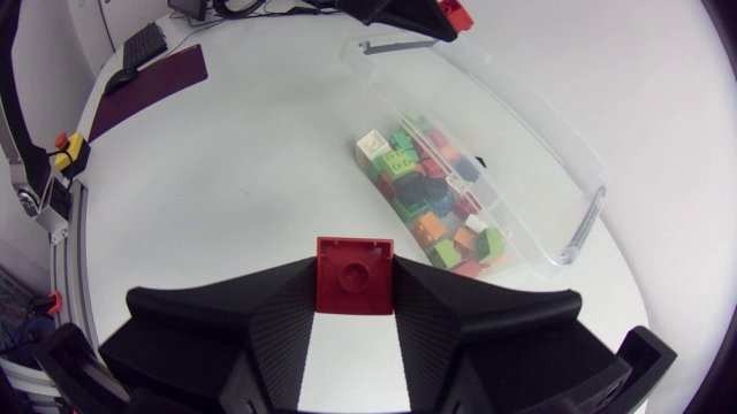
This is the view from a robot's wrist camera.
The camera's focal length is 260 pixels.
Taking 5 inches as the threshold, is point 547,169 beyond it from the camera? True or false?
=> true
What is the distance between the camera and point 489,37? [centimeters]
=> 46.9 centimeters
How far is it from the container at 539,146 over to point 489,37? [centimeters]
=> 38.4 centimeters
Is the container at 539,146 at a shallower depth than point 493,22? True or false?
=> true
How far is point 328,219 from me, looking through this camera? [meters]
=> 0.324 meters
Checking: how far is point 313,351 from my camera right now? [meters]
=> 0.237 meters
